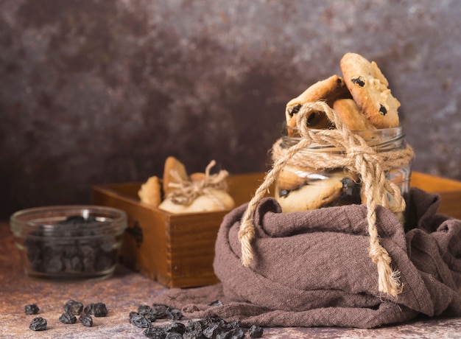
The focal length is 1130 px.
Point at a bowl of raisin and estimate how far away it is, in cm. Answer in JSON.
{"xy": [68, 241], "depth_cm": 86.5}
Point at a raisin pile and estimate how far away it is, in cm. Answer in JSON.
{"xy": [71, 247], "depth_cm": 86.6}
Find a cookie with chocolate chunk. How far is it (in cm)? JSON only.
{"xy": [315, 191], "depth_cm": 75.1}
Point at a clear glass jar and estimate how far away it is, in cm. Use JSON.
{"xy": [335, 179], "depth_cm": 74.9}
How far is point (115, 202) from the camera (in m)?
0.94
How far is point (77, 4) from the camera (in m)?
1.08
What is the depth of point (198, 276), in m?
0.85
